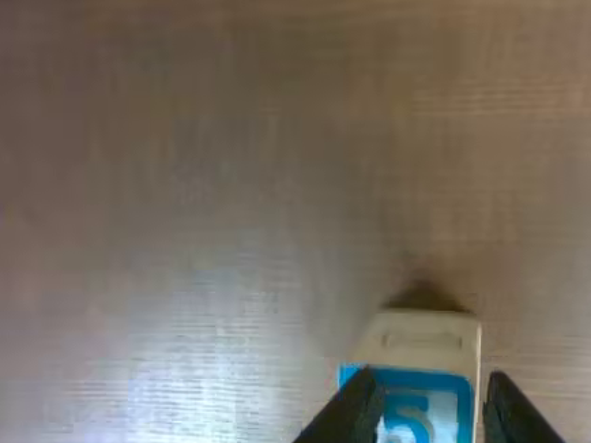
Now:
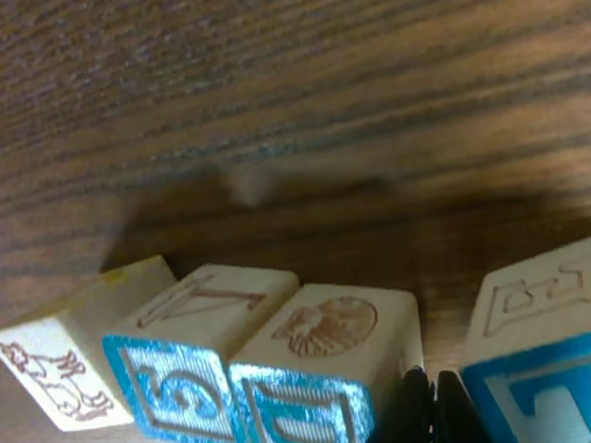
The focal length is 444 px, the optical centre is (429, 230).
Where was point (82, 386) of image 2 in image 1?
out of view
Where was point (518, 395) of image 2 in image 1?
moved
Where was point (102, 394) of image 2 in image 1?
out of view
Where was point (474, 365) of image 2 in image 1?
moved
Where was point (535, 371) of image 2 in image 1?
moved
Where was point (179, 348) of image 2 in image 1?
out of view
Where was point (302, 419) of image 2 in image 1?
out of view
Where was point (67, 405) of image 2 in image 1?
out of view
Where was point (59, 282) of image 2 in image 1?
out of view
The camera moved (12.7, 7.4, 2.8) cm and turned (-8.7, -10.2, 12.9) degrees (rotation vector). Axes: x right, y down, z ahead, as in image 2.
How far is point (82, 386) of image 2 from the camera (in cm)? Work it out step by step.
Same point in image 1: out of view, so can't triangulate
Depth ≈ 9.9 cm
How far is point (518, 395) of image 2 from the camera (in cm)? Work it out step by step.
Same point in image 1: it moved, so can't triangulate
Depth ≈ 6.8 cm
